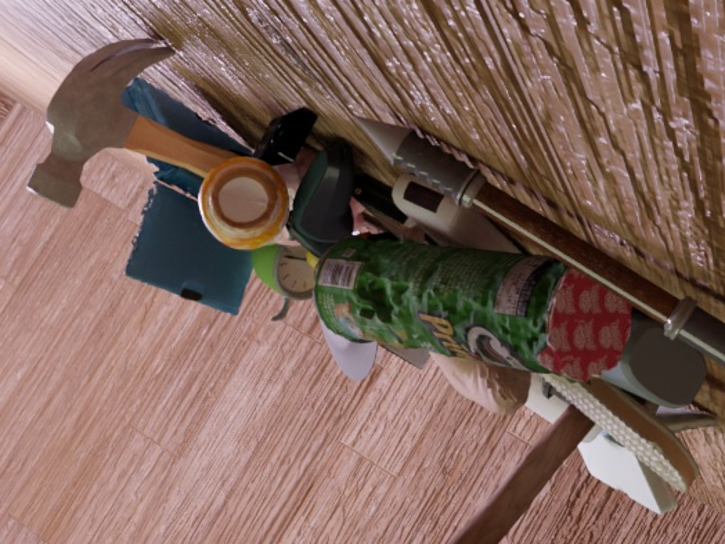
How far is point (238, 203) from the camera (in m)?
0.89
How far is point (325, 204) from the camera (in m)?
0.98
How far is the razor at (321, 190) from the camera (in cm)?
90.8
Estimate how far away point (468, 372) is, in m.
0.97
